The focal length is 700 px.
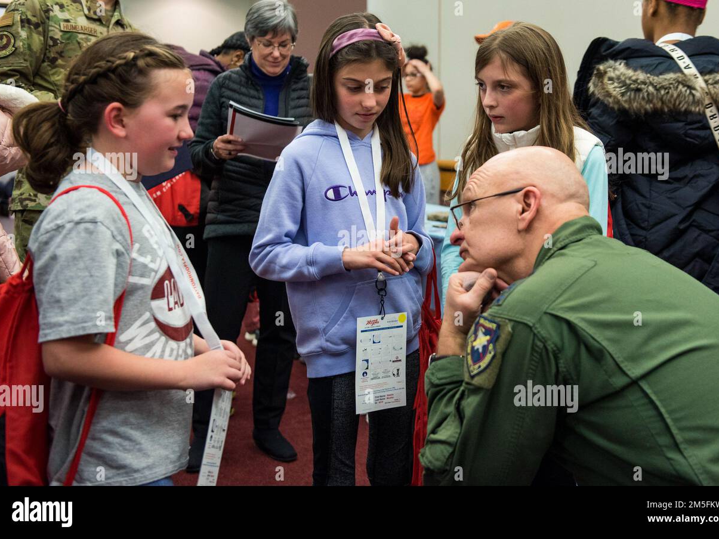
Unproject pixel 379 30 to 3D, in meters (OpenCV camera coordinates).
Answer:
(0.06, -0.71, 2.06)

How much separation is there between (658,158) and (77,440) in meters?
2.18

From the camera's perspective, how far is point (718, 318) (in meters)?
1.26

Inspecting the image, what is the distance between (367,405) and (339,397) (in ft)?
0.29

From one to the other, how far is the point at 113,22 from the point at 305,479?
2.11m

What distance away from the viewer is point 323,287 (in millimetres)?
2041

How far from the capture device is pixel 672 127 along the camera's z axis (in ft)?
8.26

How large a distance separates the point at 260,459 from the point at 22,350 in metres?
2.13

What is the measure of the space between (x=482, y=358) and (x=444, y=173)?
6257mm

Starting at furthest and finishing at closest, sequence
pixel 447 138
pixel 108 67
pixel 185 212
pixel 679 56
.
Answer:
pixel 447 138, pixel 185 212, pixel 679 56, pixel 108 67

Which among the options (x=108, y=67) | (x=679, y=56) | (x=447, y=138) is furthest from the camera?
(x=447, y=138)

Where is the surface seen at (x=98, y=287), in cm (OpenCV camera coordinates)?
(-48, 3, 130)

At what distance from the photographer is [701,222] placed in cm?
259

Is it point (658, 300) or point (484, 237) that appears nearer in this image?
point (658, 300)

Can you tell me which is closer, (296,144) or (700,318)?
(700,318)

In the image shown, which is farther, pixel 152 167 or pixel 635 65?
pixel 635 65

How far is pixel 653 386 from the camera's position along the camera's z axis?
1.18 metres

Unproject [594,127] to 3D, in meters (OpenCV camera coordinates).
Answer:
(0.89, -0.54, 2.64)

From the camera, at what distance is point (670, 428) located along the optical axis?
1.17 metres

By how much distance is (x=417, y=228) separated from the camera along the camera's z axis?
2.23 metres

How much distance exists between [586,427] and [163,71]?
1.10 meters

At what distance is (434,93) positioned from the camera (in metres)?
5.60

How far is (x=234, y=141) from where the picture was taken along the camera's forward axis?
9.32ft
